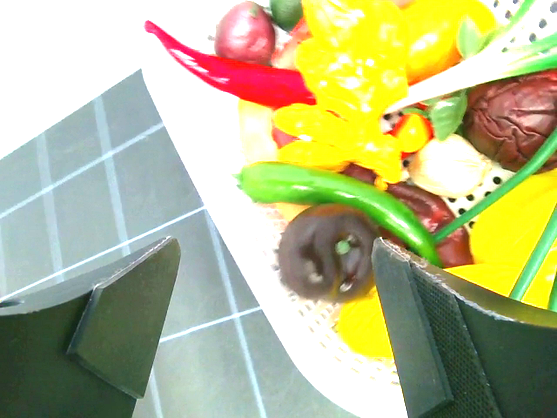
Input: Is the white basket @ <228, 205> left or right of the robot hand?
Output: left
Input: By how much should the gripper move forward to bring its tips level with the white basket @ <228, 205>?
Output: 66 millimeters
